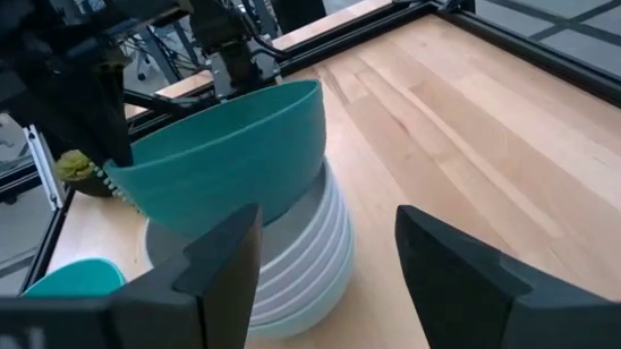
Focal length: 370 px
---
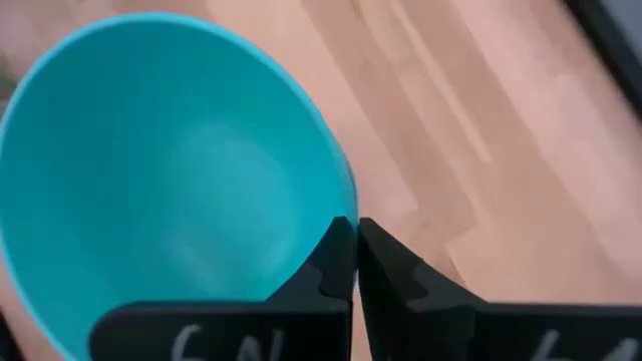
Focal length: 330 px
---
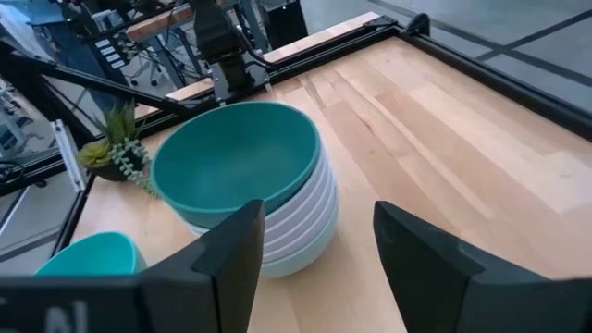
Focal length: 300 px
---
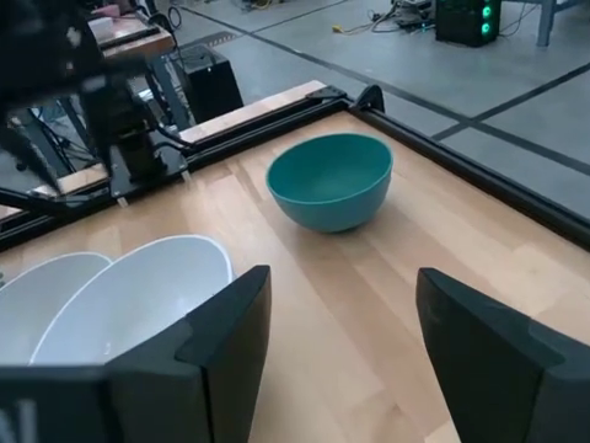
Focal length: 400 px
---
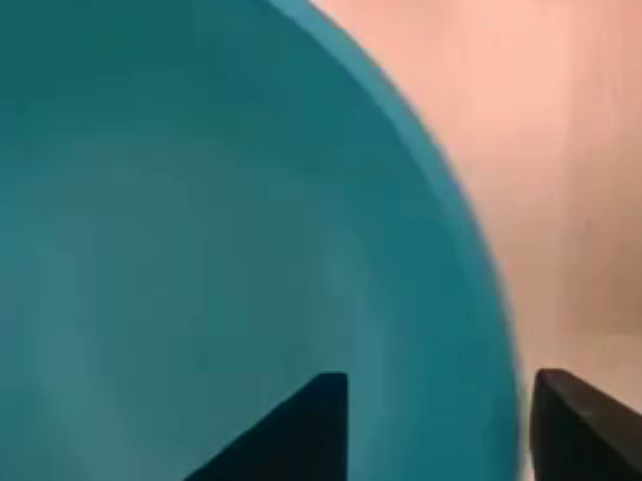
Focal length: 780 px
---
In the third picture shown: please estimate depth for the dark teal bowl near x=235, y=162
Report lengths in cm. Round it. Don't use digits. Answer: thirty-two centimetres
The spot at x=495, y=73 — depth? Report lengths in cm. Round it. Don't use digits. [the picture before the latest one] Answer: two hundred eighty-five centimetres
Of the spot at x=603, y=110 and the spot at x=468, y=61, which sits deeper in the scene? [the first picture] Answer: the spot at x=468, y=61
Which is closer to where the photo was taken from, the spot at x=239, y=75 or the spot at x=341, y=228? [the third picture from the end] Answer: the spot at x=341, y=228
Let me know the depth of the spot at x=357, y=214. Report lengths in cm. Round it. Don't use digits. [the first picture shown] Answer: forty centimetres
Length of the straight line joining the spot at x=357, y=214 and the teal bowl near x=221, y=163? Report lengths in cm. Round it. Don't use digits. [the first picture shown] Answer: twenty-four centimetres
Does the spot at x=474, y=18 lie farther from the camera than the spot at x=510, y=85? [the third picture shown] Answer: yes
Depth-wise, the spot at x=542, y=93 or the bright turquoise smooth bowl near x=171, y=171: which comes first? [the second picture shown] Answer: the bright turquoise smooth bowl near x=171, y=171
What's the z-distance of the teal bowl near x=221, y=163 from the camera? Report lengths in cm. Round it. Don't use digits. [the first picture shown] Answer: nineteen centimetres
